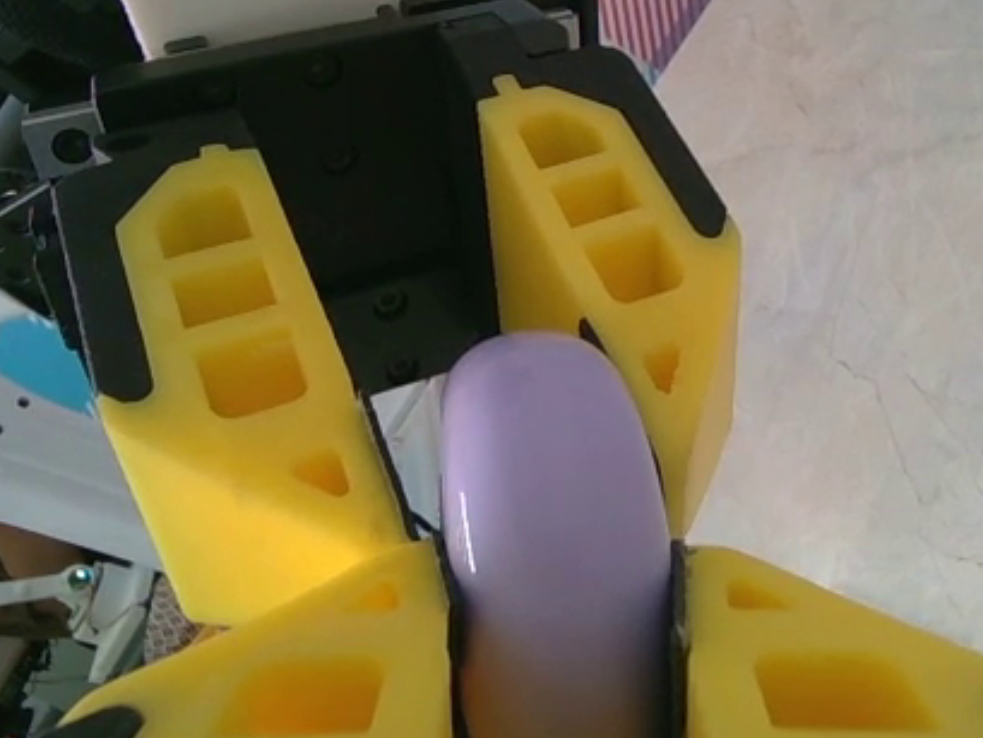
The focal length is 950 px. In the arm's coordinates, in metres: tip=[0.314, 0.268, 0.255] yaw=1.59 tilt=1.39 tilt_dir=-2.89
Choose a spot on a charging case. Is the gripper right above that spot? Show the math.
Charging case: at (553, 534)
Going straight down, the gripper lands at: (568, 602)
Error right in the image ≈ 0.014 m
Error up in the image ≈ -0.003 m
Image right, in the arm's axes = (cos(yaw), sin(yaw)) = (cos(1.59), sin(1.59)) = (-0.019, 1.000)
Image up, in the arm's axes = (-sin(yaw), cos(yaw)) = (-1.000, -0.019)
Move = error right × image right + error up × image up = 0.014 × (-0.019, 1.000) + (-0.003) × (-1.000, -0.019) = (0.003, 0.014) m
Goal = tip + move = (0.314, 0.268) + (0.003, 0.014) = (0.317, 0.282) m
Length of the move = √(0.003² + 0.014²) = 0.014 m
Lined up (within 0.02 m)? 0.014 < 0.02, so yes
